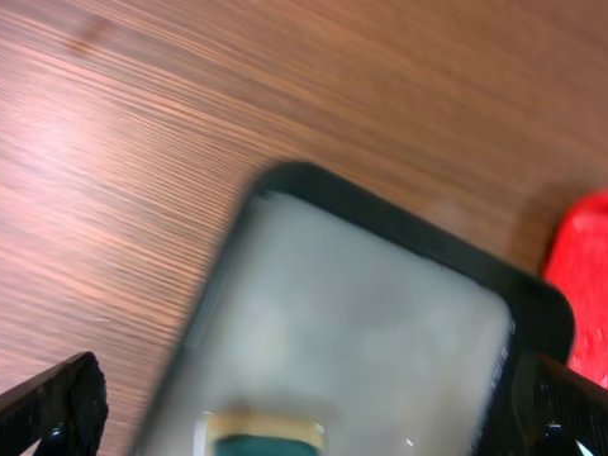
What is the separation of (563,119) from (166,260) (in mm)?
271

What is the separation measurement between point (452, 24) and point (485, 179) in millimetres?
103

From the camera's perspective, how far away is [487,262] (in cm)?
21.9

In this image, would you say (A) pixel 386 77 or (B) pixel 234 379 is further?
(A) pixel 386 77

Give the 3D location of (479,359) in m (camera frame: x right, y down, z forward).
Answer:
(0.103, 0.077, 0.239)

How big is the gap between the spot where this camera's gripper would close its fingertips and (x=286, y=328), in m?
0.12

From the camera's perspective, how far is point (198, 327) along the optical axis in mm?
207

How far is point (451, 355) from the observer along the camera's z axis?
0.774ft

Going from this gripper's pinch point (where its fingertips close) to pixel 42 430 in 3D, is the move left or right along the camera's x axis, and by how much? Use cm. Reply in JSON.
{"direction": "left", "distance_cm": 4.8}

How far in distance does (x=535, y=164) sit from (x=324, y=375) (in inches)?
7.57

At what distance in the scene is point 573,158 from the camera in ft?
0.90

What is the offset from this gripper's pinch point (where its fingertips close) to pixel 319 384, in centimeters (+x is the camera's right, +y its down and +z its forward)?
(0.8, 4.9, 12.3)

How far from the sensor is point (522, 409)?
9.1cm

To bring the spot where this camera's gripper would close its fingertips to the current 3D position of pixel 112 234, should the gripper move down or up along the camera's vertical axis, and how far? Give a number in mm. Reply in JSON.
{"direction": "up", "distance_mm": 30}

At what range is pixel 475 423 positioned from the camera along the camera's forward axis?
0.23 metres

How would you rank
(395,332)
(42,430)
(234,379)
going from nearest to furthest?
(42,430) < (234,379) < (395,332)

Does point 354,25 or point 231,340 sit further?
point 354,25

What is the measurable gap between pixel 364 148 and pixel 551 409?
0.597ft

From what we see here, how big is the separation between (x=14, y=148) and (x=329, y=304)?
17.6 centimetres

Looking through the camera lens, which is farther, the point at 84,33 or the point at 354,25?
the point at 354,25

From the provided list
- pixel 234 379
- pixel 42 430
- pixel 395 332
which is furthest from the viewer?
pixel 395 332

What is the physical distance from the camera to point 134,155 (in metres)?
0.21

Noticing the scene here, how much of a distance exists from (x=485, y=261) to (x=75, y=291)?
0.686 feet

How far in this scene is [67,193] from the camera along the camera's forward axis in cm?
20.4

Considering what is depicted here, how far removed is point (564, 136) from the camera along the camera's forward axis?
0.28 meters

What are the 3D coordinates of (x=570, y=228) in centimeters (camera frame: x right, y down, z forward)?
(17.1, 0.0, 25.8)

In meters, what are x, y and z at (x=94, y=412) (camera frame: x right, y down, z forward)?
(-0.047, 0.041, 0.092)
